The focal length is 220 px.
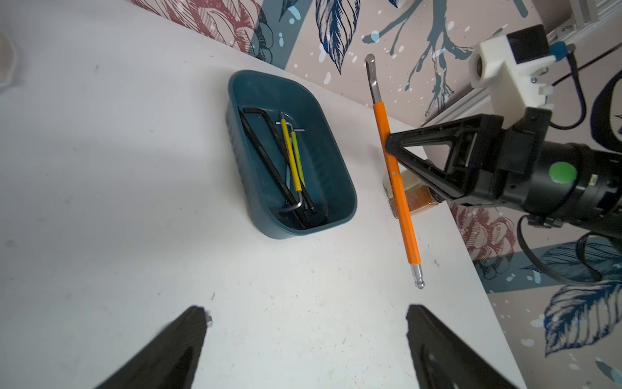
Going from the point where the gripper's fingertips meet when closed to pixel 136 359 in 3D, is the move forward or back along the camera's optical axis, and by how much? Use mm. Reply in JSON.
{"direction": "back", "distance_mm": 31}

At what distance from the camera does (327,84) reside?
564 mm

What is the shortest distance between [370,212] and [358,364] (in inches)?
9.57

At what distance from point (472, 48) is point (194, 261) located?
79.6 cm

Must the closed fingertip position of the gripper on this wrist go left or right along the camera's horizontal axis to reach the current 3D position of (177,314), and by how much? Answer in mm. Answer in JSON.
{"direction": "left", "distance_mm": 130}

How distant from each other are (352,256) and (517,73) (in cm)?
29.4

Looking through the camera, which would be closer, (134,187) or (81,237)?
(81,237)

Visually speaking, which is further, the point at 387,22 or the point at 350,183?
the point at 387,22

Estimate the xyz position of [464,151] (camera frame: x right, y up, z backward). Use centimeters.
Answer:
(12.9, 3.0, -17.8)

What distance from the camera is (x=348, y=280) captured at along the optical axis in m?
0.35

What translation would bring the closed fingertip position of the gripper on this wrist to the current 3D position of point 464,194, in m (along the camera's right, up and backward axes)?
(0.122, 0.047, -0.075)

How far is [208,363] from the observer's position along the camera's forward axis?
21.5 cm

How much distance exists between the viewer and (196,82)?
13.77 inches

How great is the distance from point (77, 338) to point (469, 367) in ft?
0.89

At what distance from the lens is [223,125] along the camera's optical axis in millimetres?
344

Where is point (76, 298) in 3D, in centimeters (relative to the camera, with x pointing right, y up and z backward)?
(-19.8, -8.7, -18.7)

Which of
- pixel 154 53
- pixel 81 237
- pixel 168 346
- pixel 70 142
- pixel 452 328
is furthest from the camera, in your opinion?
pixel 452 328

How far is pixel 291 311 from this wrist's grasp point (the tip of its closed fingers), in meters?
0.21

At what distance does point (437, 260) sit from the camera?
1.669 feet

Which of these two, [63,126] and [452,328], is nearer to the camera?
[63,126]

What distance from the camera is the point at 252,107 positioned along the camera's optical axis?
1.240ft

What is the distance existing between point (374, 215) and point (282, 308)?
26.3cm

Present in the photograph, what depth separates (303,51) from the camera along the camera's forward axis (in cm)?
48.7

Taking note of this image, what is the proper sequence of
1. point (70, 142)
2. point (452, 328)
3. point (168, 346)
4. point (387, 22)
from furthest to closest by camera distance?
point (387, 22), point (452, 328), point (70, 142), point (168, 346)

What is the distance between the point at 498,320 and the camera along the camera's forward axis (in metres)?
0.60

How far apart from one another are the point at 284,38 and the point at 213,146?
0.29 m

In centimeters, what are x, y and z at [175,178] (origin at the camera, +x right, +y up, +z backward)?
(-16.4, 1.4, -27.2)
